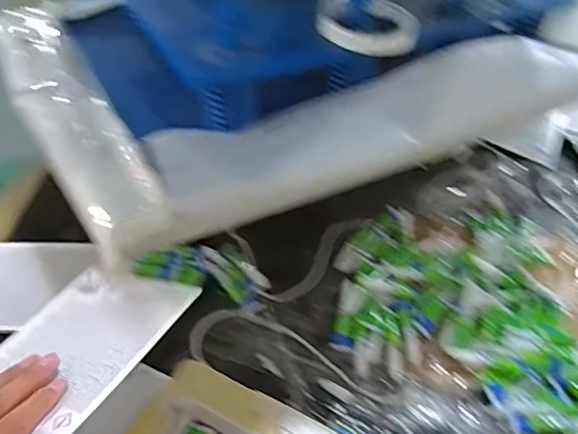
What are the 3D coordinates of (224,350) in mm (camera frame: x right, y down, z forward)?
(-64, 134, 551)

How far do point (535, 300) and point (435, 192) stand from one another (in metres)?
0.21

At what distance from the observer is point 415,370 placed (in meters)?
0.55

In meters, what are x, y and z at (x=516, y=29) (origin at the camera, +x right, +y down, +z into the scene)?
(0.277, -0.227, 0.685)

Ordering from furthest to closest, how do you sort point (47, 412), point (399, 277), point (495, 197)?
point (495, 197)
point (399, 277)
point (47, 412)

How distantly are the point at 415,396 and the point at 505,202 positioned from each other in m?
0.32

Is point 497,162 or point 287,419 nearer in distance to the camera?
point 287,419

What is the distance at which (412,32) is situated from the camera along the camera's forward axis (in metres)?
0.55

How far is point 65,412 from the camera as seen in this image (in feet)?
1.10

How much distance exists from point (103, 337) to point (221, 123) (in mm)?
230

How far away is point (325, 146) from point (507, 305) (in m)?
0.26

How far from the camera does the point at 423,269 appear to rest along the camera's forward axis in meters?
0.62

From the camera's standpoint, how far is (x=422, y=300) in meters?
0.59

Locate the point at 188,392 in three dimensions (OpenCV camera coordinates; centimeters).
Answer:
(-8.7, 15.3, 47.8)

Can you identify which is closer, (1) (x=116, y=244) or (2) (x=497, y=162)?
(1) (x=116, y=244)

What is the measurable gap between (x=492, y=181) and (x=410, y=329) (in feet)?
0.96

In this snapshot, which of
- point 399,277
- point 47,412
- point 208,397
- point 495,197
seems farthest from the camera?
point 495,197

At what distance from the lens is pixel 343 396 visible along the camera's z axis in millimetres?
526

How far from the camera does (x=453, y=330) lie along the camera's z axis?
22.00 inches

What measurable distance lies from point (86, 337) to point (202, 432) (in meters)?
0.13

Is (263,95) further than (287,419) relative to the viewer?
Yes

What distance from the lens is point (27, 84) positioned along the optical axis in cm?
58.8

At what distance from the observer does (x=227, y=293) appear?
0.60 meters
